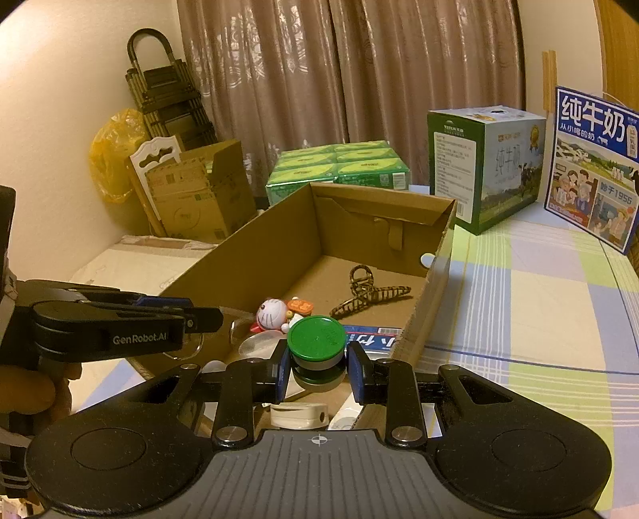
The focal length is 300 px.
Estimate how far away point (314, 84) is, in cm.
132.1
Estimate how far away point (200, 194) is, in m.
1.11
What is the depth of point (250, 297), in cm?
36.7
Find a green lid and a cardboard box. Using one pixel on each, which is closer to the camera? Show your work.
Green lid: pixel (316, 337), depth ≈ 13.3 cm
Cardboard box: pixel (487, 153), depth ≈ 38.5 cm
Comparison: 13.3 < 38.5
Closer: green lid
